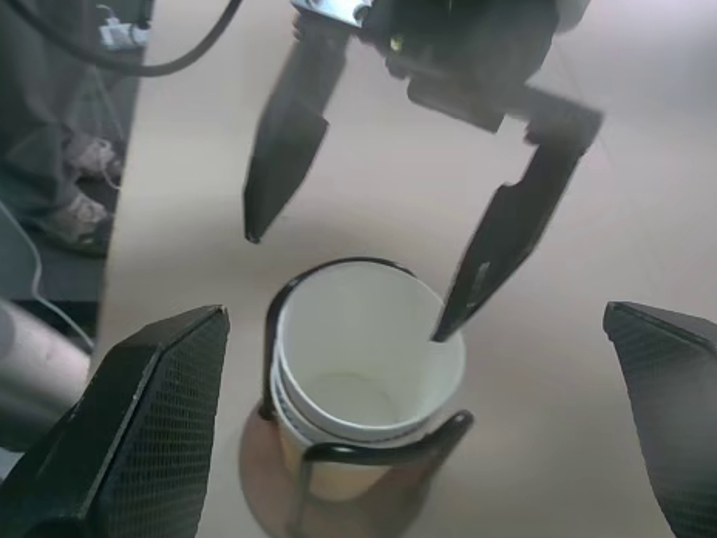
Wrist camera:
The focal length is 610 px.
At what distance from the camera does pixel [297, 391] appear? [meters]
approximately 0.219 m
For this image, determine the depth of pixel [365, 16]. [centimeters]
approximately 17.3 cm
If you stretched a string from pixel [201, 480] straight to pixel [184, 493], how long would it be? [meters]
approximately 0.009 m
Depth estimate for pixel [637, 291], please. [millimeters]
approximately 425 mm
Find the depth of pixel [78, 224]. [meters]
approximately 1.143 m
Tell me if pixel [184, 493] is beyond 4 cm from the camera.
yep
